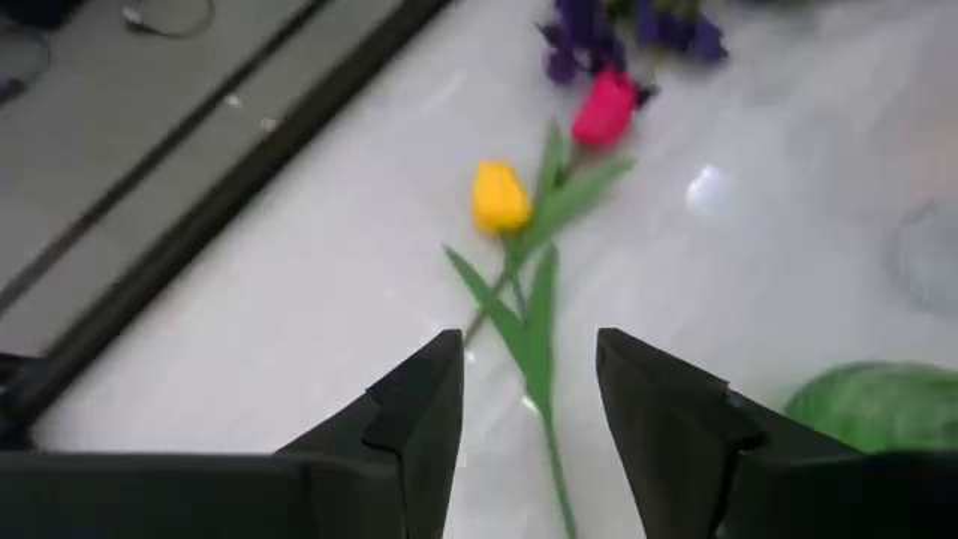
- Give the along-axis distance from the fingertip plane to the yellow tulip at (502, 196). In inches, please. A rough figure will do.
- Around 7 inches to go.
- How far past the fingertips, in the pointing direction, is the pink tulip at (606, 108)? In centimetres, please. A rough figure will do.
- 21 centimetres in the pointing direction.
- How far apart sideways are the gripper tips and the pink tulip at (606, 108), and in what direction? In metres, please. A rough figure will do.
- Looks like 0.06 metres right.
